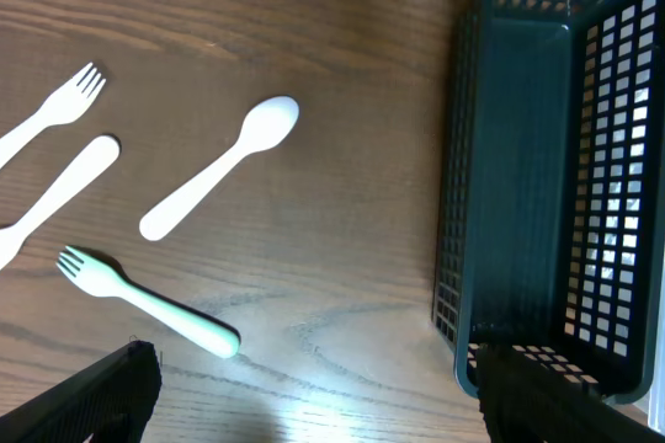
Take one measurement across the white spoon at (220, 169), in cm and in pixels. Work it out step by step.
Real size ≈ 15.9 cm
Opposite edges: (150, 239), (292, 99)
Size in pixels = sqrt((292 - 150)^2 + (239 - 99)^2) = 199 px
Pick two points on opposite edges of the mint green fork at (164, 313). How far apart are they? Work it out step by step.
Real size ≈ 15.8 cm
Opposite edges: (59, 258), (235, 351)
Size in pixels = sqrt((235 - 59)^2 + (351 - 258)^2) = 199 px
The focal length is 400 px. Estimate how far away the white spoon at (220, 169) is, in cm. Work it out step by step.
Distance from the camera = focal length * real size / size in pixels = 400 * 15.9 / 199 = 32.0 cm
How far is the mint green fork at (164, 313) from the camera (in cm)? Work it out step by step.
Distance from the camera = focal length * real size / size in pixels = 400 * 15.8 / 199 = 31.8 cm
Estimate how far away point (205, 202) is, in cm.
32.0
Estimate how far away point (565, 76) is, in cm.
32.8
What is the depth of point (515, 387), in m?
0.076
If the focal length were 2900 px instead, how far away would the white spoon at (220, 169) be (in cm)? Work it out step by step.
Distance from the camera = focal length * real size / size in pixels = 2900 * 15.9 / 199 = 231.7 cm
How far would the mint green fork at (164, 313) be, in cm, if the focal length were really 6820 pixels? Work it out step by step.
Distance from the camera = focal length * real size / size in pixels = 6820 * 15.8 / 199 = 541.5 cm
